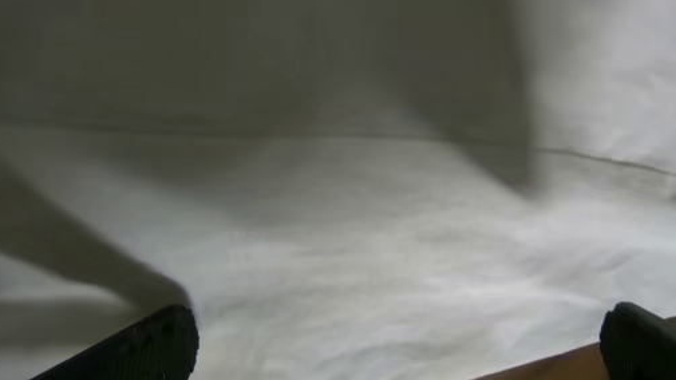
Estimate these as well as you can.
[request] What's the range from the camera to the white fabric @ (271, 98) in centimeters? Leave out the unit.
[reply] 8.6
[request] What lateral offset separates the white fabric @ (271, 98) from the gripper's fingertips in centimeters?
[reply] left 2.5
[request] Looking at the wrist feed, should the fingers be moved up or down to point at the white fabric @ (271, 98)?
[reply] up
